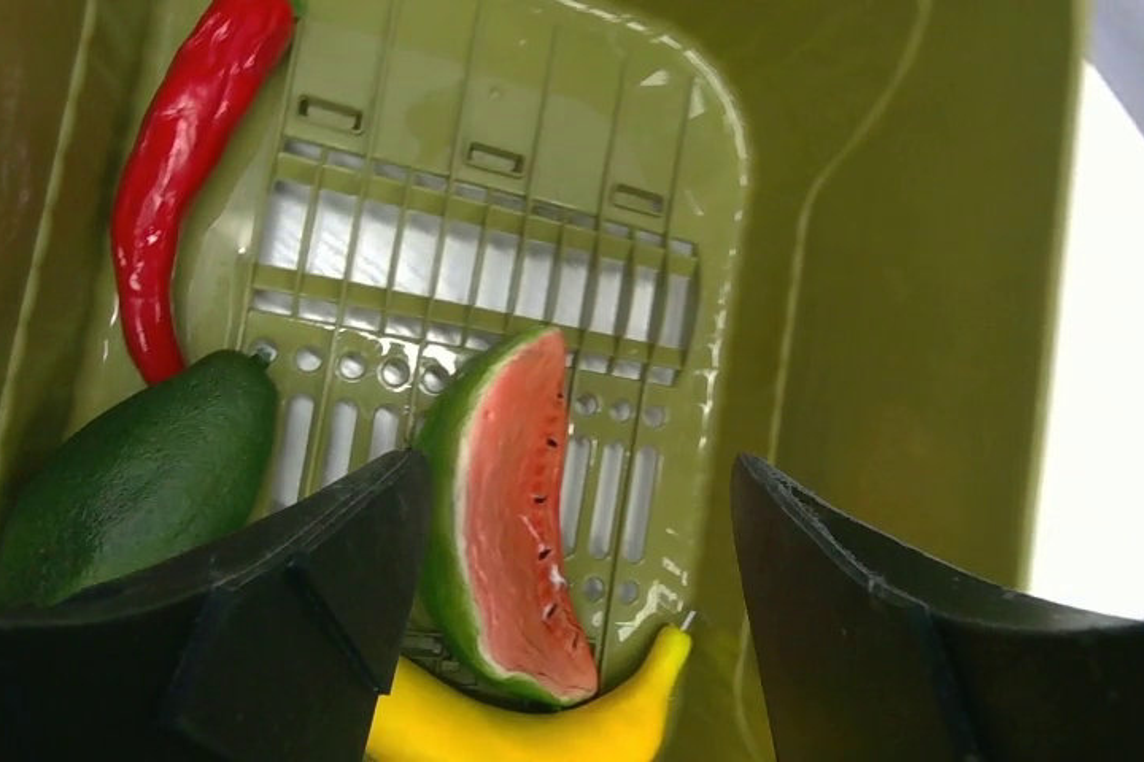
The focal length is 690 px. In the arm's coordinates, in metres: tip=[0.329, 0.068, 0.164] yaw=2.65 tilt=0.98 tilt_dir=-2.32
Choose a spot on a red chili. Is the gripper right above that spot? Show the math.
Red chili: pixel (226, 59)
Spot straight below the gripper: (492, 447)
Gap right in the image ≈ -0.088 m
Gap up in the image ≈ 0.126 m
Image right, in the arm's axes = (cos(yaw), sin(yaw)) = (cos(2.65), sin(2.65)) = (-0.882, 0.472)
Image up, in the arm's axes = (-sin(yaw), cos(yaw)) = (-0.472, -0.882)
Move = gap right × image right + gap up × image up = -0.088 × (-0.882, 0.472) + 0.126 × (-0.472, -0.882) = (0.018, -0.153) m
Goal = tip + move = (0.329, 0.068) + (0.018, -0.153) = (0.347, -0.085) m
Length of the move = √(0.018² + (-0.153)²) = 0.154 m
Lined up (within 0.02 m)? 0.154 ≥ 0.02, so no
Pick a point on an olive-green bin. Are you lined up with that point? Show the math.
Olive-green bin: pixel (731, 183)
Spot straight below the gripper: (492, 447)
Gap right in the image ≈ 0.117 m
Gap up in the image ≈ 0.119 m
Image right, in the arm's axes = (cos(yaw), sin(yaw)) = (cos(2.65), sin(2.65)) = (-0.882, 0.472)
Image up, in the arm's axes = (-sin(yaw), cos(yaw)) = (-0.472, -0.882)
Move = gap right × image right + gap up × image up = 0.117 × (-0.882, 0.472) + 0.119 × (-0.472, -0.882) = (-0.159, -0.050) m
Goal = tip + move = (0.329, 0.068) + (-0.159, -0.050) = (0.170, 0.018) m
Length of the move = √((-0.159)² + (-0.050)²) = 0.167 m
Lined up (within 0.02 m)? 0.167 ≥ 0.02, so no
